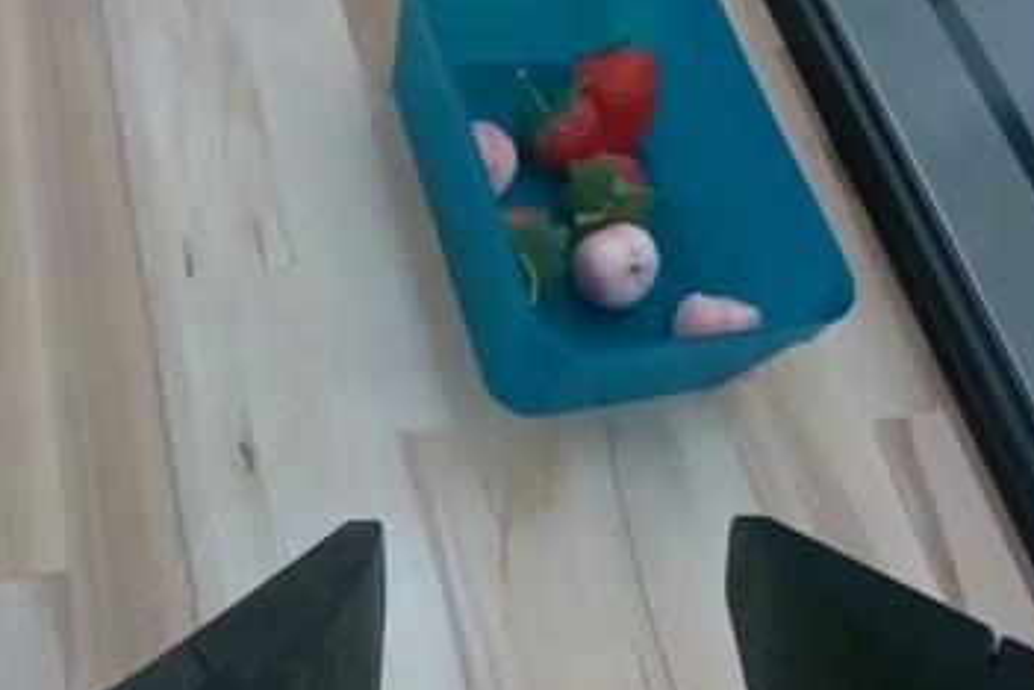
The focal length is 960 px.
**Is the pink round fruit at pixel column 620, row 260 small enough across to fit a 2 in opening?
A: No
B: Yes**
B

